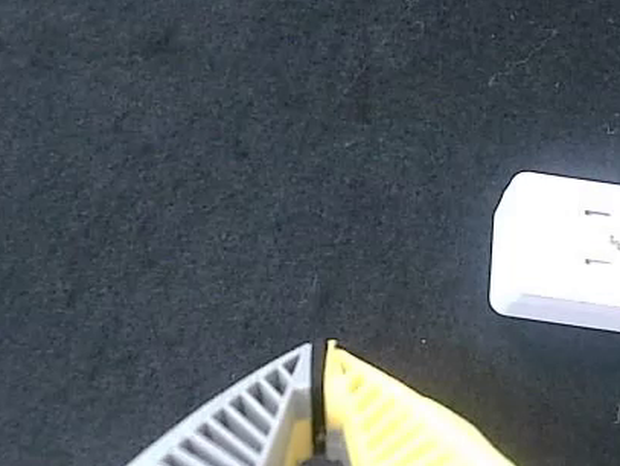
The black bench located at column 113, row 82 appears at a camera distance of two hundred seven millimetres.
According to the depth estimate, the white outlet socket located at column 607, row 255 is one hundred forty-six millimetres from the camera.
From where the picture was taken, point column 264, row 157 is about one hundred ninety millimetres away.
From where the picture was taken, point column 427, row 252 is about one hundred seventy-three millimetres away.
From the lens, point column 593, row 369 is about one hundred fifty-six millimetres away.
